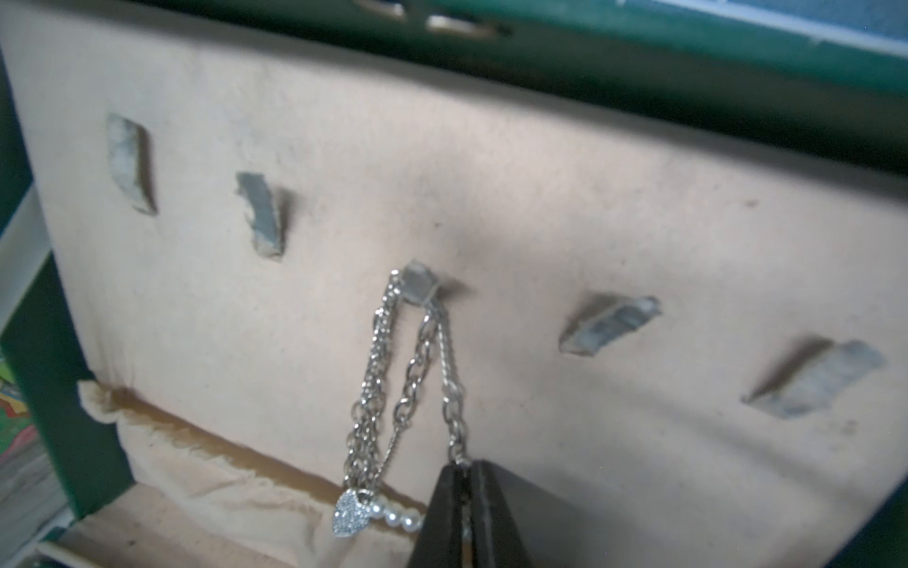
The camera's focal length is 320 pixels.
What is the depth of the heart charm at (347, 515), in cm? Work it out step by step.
Actual span ≈ 1.1 cm
Opposite edges: (336, 503), (360, 530)
Span in the image = √((360 − 336)² + (530 − 503)²) = 36 px
Distance = focal length × actual span / span in the image = 320 × 1.1 / 36 = 9.8 cm
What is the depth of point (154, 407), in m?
0.116
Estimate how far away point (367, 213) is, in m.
0.071
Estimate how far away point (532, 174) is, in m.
0.064
